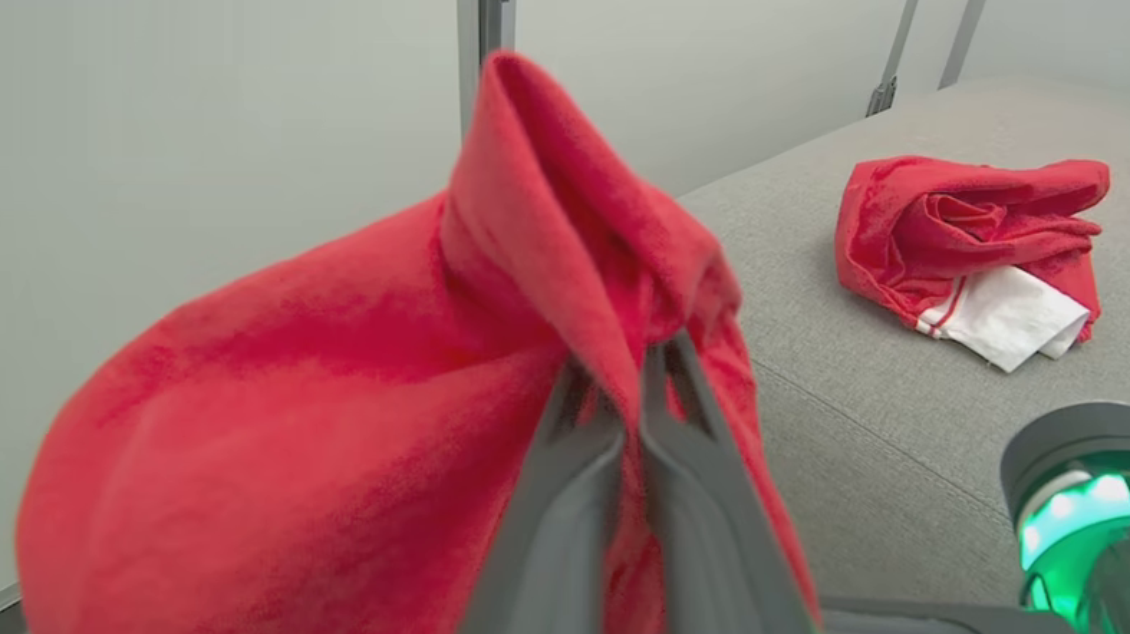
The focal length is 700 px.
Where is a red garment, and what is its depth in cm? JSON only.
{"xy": [945, 221], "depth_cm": 47.2}
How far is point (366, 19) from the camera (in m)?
0.590
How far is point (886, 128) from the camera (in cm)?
83.6
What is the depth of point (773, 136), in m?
1.285
